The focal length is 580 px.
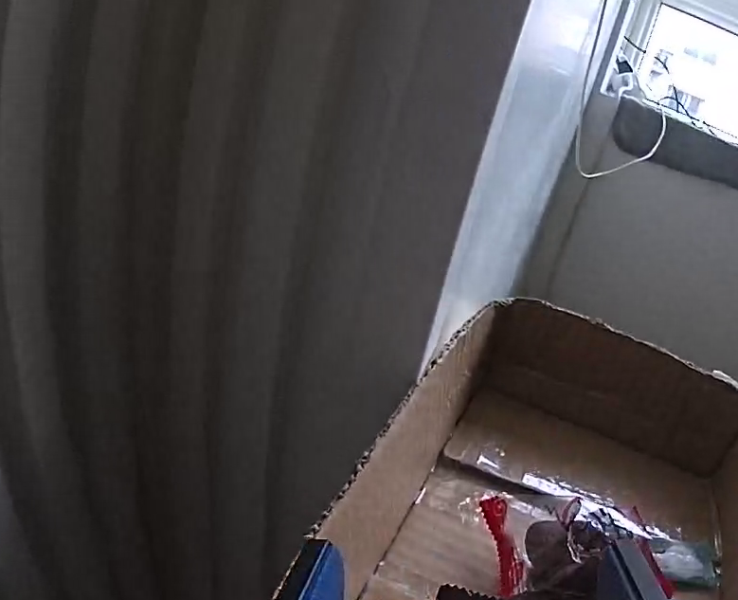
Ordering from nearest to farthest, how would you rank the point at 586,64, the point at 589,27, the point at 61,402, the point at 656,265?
the point at 61,402, the point at 589,27, the point at 586,64, the point at 656,265

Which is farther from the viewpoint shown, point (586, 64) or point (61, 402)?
point (586, 64)

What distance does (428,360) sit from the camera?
0.226m

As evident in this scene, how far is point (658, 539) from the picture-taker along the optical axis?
0.226m

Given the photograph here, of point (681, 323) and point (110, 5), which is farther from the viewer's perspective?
point (681, 323)

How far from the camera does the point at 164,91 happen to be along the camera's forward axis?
0.698 feet

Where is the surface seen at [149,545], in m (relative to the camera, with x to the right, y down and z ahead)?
(-0.136, 0.137, 0.308)

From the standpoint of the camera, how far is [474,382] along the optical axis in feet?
0.986

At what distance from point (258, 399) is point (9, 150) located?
0.496ft

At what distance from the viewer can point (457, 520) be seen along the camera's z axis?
0.231 meters

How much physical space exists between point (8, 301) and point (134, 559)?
18.6cm

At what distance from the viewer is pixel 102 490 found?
260 millimetres

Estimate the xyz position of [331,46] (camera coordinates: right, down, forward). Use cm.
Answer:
(-1.6, -8.6, 18.6)

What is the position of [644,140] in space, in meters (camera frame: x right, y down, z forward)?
(0.356, -0.227, 0.702)

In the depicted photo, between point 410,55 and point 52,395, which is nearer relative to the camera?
point 410,55

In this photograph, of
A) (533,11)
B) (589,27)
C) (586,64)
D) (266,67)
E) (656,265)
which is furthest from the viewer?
(656,265)

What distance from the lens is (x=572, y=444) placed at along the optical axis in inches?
11.48

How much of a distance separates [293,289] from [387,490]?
0.276 ft

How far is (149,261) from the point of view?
0.800 ft

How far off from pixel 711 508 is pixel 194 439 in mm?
276

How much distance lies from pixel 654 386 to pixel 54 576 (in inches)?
12.96

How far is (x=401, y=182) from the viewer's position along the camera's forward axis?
0.628 ft

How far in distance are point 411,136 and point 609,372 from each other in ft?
0.614
